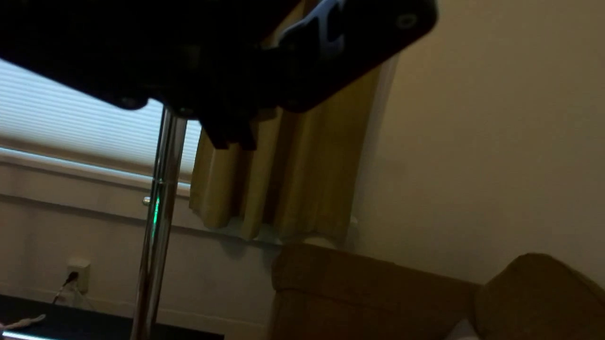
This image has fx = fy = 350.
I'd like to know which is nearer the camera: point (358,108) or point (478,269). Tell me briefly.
point (358,108)
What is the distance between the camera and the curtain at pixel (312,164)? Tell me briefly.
45.7 inches from the camera.
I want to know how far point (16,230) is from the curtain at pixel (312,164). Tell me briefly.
That's roughly 44.5 inches.
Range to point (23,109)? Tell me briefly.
Maybe 47.3 inches.
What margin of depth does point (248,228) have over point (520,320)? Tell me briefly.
Close to 11.5 inches.
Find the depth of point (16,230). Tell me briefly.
Approximately 50.9 inches.
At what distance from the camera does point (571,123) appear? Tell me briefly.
The camera is 49.0 inches from point (571,123).
